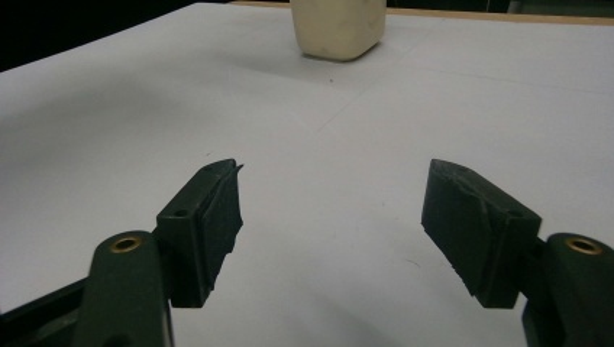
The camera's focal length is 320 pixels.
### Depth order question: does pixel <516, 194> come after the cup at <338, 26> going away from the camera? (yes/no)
No

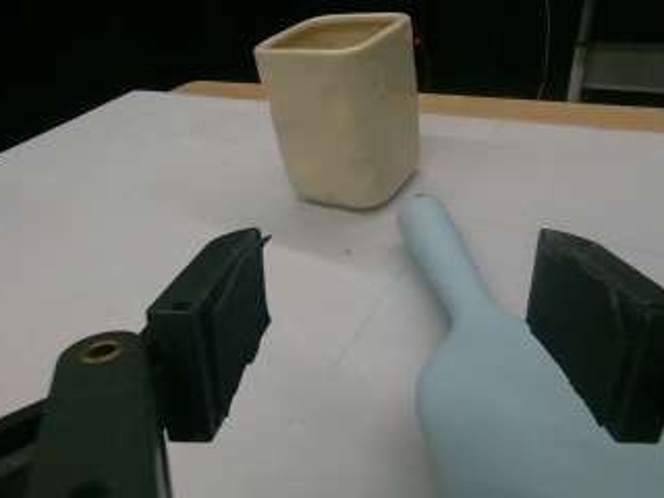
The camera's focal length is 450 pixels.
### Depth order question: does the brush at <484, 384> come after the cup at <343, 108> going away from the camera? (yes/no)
No

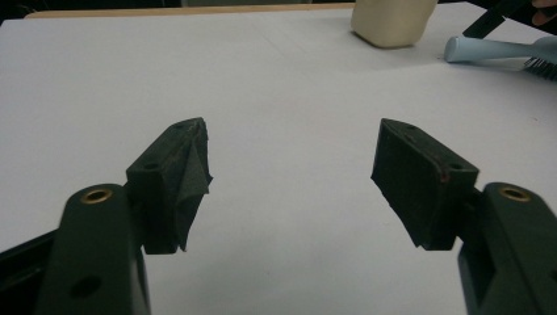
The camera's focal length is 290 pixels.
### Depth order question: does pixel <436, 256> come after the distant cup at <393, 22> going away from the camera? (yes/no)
No

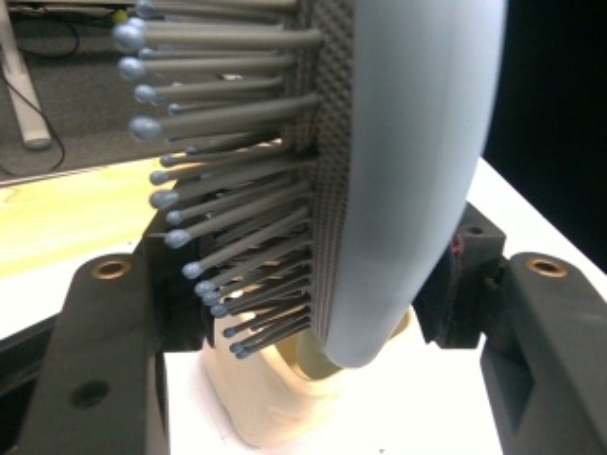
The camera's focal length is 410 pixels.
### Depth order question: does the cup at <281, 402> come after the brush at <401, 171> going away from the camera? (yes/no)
Yes

